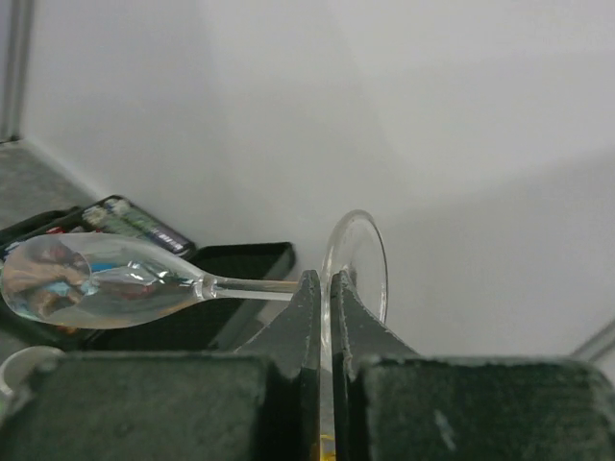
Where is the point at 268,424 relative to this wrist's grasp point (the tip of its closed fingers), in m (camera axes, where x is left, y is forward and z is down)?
(0.011, -0.108, 0.002)

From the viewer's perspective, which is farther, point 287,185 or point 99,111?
point 99,111

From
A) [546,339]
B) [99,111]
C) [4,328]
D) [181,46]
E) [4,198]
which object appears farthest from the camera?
[99,111]

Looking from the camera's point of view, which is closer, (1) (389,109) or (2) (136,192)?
(1) (389,109)

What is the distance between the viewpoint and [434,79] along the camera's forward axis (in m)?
0.604

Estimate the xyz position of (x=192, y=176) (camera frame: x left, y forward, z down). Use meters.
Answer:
(0.226, 0.840, -0.108)

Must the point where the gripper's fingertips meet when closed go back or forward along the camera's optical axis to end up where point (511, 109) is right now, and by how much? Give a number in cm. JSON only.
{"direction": "forward", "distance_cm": 42.7}

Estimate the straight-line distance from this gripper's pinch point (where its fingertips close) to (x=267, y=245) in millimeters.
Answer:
662

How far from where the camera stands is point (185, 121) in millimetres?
800

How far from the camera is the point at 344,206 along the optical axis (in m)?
0.734

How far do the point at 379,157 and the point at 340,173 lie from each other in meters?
0.074

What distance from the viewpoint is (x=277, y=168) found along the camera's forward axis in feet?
2.491

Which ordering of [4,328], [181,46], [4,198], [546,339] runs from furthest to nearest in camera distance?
1. [4,198]
2. [181,46]
3. [546,339]
4. [4,328]

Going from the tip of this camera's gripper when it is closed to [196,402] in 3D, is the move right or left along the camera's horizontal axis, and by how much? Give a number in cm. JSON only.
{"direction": "left", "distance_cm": 1.6}

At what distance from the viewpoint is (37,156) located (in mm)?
947

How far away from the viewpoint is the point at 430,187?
0.661m

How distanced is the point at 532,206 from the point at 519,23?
258 mm

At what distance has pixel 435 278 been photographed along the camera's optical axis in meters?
0.711

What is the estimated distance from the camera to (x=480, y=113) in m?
0.595

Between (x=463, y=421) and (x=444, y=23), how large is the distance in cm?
65.0

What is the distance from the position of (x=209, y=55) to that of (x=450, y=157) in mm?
448

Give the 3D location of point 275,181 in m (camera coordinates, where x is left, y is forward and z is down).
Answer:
(0.058, 0.771, -0.089)

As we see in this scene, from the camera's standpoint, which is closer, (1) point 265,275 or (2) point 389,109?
(2) point 389,109

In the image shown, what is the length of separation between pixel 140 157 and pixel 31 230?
0.239 m

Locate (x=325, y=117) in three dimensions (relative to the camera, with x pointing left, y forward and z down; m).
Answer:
(-0.031, 0.691, -0.188)

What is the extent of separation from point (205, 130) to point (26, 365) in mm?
488

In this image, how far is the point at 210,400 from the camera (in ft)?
0.108
